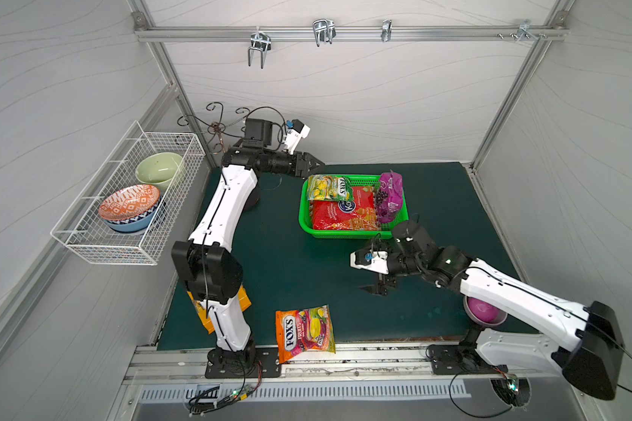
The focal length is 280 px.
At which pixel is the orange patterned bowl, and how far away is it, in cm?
(124, 202), 64.2 cm
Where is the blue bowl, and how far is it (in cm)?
(138, 221), 58.2 cm
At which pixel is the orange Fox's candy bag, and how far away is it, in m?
(299, 331), 0.782 m
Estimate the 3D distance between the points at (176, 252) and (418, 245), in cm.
45.5
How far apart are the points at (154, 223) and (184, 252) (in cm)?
19.2
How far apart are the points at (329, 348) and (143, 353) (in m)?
0.531
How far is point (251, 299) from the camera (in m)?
0.849
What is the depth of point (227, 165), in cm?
57.4
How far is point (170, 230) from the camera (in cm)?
65.4
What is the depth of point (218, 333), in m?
0.599
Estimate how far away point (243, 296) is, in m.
0.809
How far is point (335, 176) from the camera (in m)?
1.050
